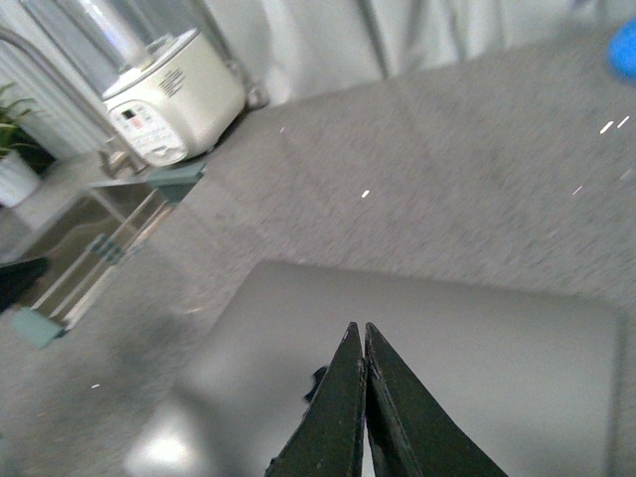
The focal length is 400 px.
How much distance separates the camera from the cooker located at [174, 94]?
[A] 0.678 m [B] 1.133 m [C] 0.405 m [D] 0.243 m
[A] 0.678 m
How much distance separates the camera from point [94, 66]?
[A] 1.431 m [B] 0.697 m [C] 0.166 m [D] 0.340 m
[B] 0.697 m
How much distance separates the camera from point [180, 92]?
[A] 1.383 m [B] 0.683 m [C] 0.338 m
[B] 0.683 m
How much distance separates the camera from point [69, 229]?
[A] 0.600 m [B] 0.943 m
[B] 0.943 m
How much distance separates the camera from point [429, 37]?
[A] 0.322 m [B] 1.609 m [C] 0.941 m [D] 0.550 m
[D] 0.550 m
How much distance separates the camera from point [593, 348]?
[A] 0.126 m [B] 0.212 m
[B] 0.212 m
